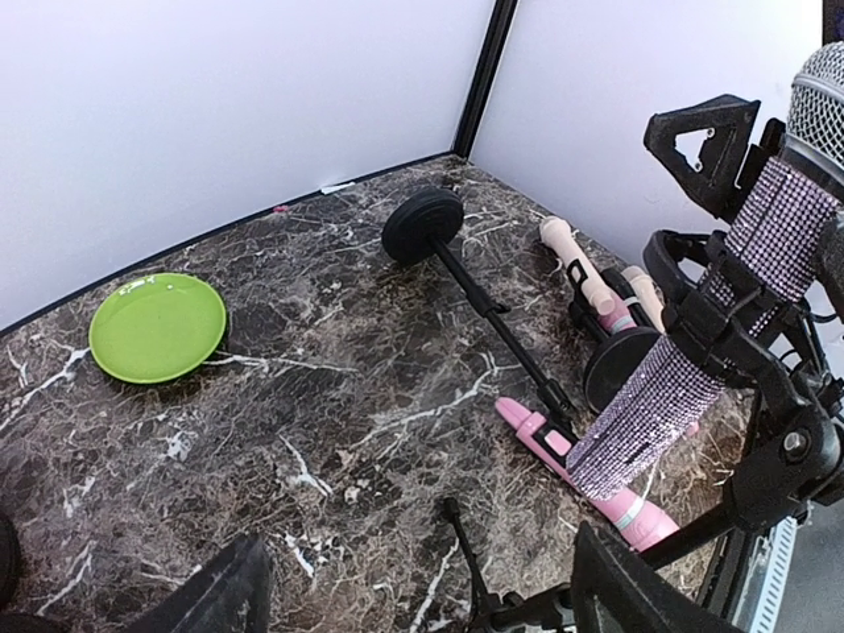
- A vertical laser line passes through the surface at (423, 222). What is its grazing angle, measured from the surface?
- approx. 2 degrees
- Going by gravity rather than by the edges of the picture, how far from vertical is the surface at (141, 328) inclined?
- approx. 83 degrees
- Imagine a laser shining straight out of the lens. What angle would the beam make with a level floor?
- approx. 44 degrees
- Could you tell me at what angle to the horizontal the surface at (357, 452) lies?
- approx. 0 degrees
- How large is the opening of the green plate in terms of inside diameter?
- approx. 5 in
